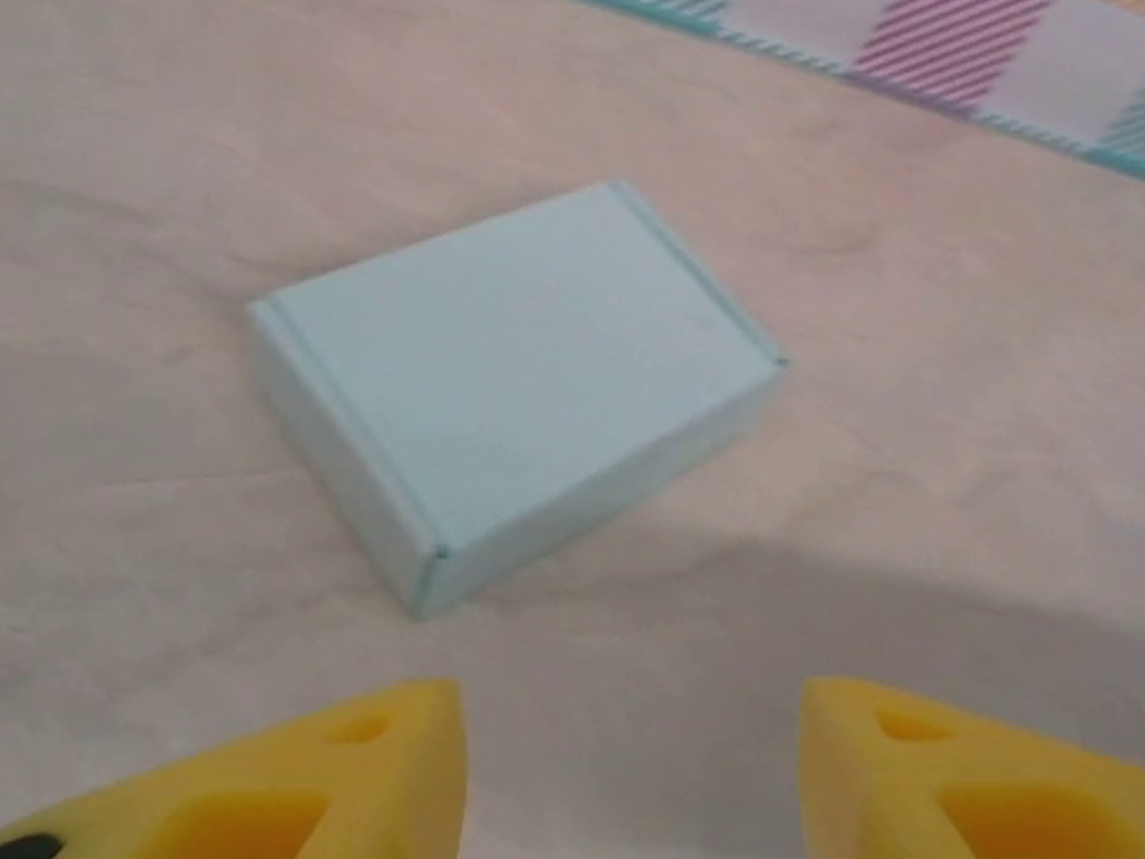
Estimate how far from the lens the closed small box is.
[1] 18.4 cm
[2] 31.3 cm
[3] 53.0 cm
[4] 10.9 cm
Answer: 2
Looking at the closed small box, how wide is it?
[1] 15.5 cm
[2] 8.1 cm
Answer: 1
